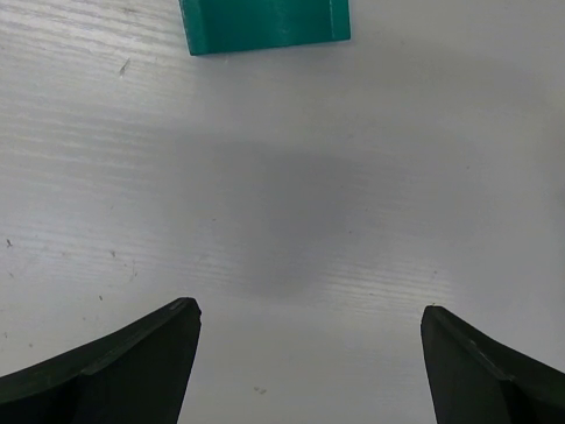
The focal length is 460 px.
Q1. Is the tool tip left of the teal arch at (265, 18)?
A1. No.

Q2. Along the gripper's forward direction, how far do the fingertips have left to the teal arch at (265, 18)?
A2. Approximately 0.135 m.

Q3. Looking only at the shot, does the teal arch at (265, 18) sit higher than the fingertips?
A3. Yes.

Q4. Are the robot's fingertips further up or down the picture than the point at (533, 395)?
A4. Up.

